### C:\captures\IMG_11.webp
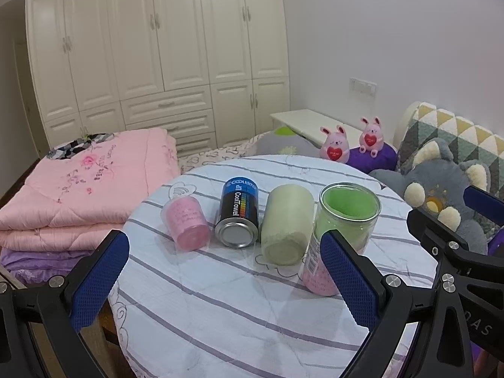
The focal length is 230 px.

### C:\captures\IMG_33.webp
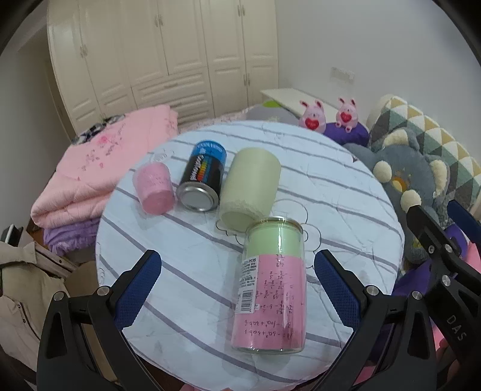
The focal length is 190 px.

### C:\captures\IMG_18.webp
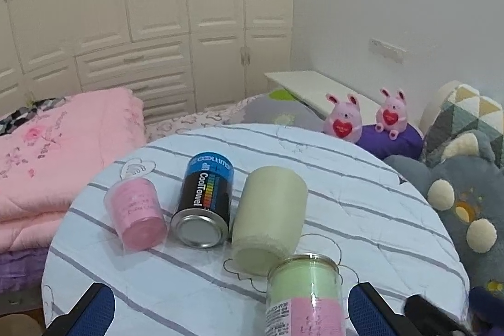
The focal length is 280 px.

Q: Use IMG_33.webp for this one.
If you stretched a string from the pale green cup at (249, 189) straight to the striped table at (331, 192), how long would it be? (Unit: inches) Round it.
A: 6 inches
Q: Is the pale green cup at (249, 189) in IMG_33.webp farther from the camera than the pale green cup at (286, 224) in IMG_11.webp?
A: No
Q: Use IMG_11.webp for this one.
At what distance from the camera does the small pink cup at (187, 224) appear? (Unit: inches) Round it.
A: 13 inches
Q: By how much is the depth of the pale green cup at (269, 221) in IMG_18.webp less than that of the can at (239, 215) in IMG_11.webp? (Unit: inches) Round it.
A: 2 inches
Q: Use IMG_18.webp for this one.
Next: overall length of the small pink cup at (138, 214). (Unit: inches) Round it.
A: 3 inches
